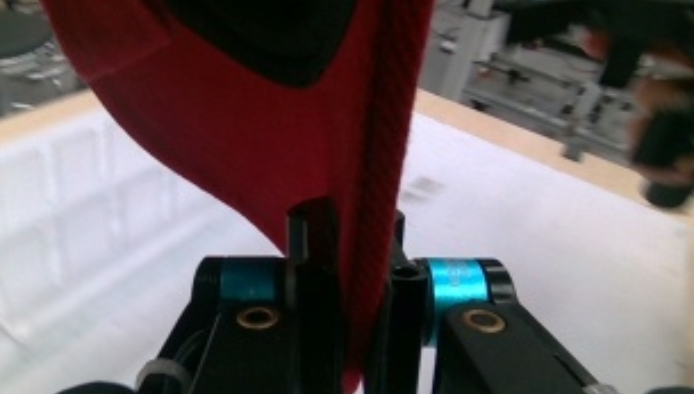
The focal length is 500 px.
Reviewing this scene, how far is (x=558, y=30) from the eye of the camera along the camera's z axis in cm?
25.5

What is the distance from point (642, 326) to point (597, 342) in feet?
0.151

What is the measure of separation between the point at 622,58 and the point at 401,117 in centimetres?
22.7

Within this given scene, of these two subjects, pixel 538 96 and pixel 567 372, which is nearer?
pixel 567 372

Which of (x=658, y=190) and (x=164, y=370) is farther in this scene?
(x=658, y=190)

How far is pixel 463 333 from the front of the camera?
2.79 inches

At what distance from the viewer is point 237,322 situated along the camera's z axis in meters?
0.070

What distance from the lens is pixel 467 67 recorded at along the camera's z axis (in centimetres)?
211.9

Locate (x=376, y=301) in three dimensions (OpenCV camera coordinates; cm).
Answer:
(0.5, 1.7, 8.2)

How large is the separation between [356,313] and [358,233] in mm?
15

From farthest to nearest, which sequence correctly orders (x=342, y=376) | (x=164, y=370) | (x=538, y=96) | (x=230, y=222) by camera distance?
(x=538, y=96) > (x=230, y=222) > (x=342, y=376) > (x=164, y=370)

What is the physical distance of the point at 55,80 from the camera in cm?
162.1

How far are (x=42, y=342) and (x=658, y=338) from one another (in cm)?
39.2

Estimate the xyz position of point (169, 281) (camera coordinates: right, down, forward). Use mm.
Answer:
(-114, 54, 304)

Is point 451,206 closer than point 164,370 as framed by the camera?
No

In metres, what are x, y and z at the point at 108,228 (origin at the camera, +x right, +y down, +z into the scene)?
(-0.157, 0.021, 0.309)

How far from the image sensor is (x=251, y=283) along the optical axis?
0.083 metres

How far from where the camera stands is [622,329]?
0.354 metres

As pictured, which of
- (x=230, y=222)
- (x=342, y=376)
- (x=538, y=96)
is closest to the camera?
(x=342, y=376)

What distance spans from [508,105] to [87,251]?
2240 mm

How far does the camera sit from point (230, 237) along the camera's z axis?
34.7 cm

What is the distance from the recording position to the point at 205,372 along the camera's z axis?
59 mm

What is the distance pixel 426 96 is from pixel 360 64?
610mm
